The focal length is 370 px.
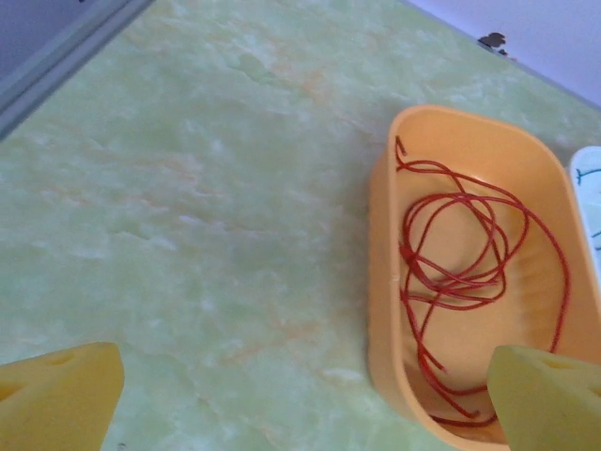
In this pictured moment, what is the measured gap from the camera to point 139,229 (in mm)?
264

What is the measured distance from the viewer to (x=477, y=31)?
1.587 ft

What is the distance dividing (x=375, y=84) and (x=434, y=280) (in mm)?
212

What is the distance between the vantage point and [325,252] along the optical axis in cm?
29.4

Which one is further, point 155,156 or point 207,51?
point 207,51

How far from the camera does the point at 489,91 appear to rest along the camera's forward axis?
1.405 ft

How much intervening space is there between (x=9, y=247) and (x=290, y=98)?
25.0 cm

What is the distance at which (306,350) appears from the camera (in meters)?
0.26

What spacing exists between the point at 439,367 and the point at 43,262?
0.28m

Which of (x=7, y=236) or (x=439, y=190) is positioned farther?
(x=439, y=190)

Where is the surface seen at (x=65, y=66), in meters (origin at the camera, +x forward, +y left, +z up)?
(0.322, 0.208, 0.140)

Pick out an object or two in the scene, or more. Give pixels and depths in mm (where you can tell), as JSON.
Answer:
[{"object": "red cable", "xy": [470, 272]}, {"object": "orange tray", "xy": [384, 236], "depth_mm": 251}]

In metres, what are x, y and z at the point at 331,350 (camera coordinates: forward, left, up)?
(0.265, -0.022, -0.090)

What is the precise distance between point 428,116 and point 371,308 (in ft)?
0.53

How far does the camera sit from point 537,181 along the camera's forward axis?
0.32m

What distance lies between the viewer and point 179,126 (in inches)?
12.06

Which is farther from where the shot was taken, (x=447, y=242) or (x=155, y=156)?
(x=447, y=242)

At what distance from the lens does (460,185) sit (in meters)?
0.34
